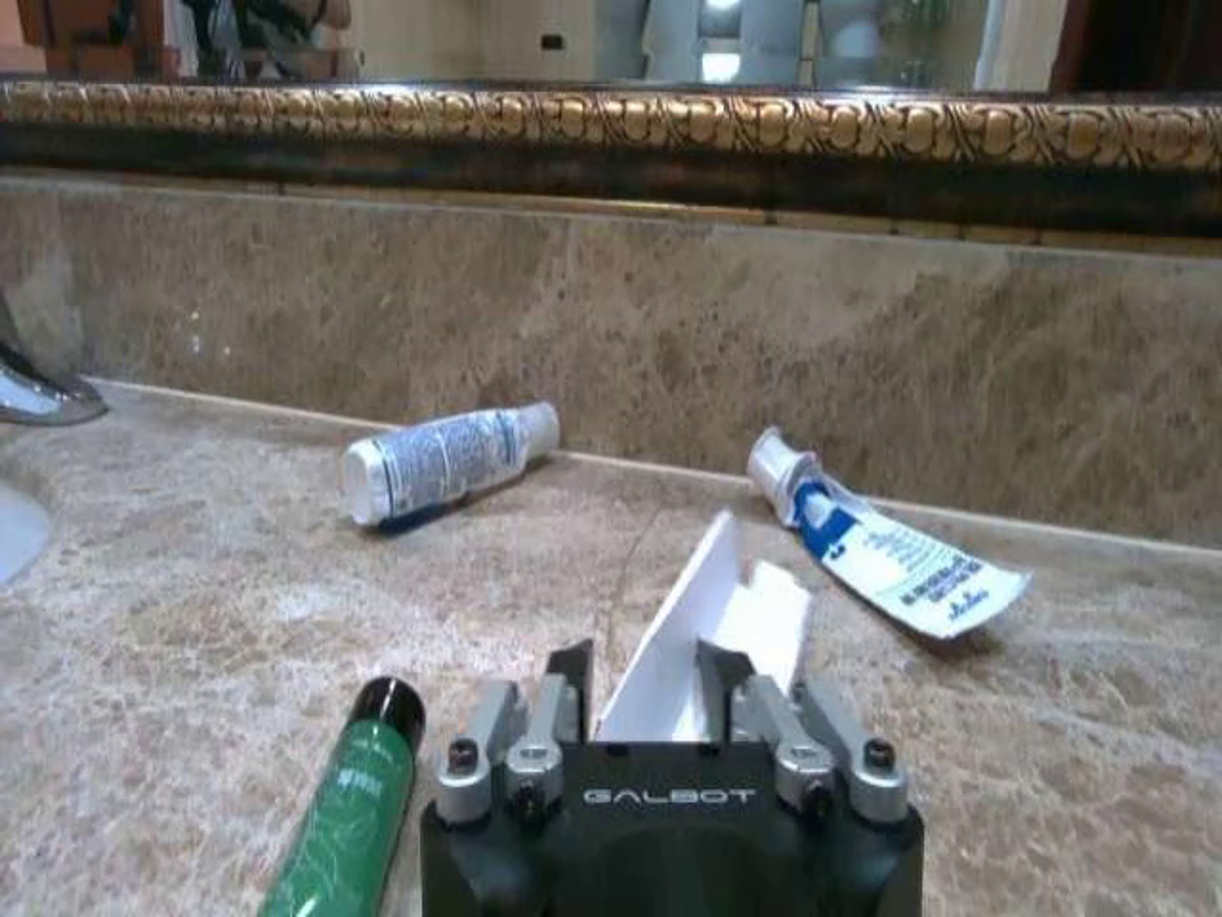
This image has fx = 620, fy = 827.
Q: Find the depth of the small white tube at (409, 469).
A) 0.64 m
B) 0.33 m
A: B) 0.33 m
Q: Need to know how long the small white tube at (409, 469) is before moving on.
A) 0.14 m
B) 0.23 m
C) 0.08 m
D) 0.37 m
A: A) 0.14 m
